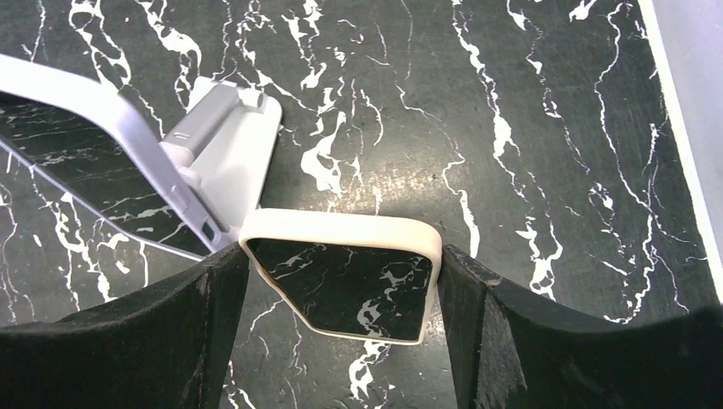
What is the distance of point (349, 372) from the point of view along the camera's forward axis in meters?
0.26

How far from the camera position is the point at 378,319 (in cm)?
18.1

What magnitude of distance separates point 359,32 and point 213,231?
0.17 meters

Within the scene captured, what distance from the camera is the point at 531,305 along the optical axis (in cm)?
8.4

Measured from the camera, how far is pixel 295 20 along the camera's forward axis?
263 mm

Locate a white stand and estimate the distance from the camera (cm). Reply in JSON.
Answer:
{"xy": [226, 157], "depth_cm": 25.4}

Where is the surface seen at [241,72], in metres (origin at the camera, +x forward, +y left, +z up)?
(0.265, 0.087, 0.098)

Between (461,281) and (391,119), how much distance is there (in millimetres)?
169

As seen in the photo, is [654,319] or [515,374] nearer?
[515,374]

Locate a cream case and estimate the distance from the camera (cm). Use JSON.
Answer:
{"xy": [358, 285], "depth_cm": 15.4}

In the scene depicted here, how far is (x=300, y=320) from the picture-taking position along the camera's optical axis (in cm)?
26.1

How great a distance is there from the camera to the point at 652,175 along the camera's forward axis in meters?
0.25

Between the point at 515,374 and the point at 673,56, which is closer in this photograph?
the point at 515,374

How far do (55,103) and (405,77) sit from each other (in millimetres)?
202

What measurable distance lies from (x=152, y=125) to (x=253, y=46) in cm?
9.4

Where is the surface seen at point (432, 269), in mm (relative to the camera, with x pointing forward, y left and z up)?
(136, -26, -23)

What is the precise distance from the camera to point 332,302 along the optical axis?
0.17 meters

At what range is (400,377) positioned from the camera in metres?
0.26

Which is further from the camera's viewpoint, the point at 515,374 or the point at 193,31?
the point at 193,31
